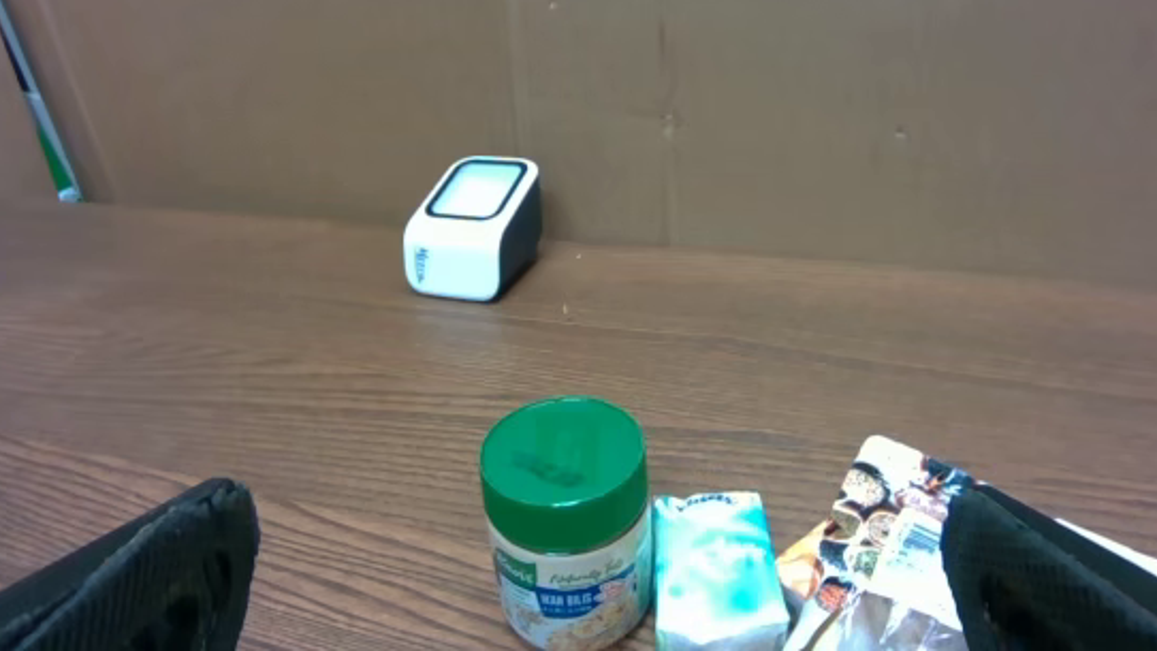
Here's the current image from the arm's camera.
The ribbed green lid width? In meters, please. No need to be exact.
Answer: 0.06 m
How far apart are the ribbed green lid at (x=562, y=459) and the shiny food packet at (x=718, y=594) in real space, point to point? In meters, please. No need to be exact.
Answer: 0.08 m
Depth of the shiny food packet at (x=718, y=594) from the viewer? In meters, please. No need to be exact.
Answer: 0.27 m
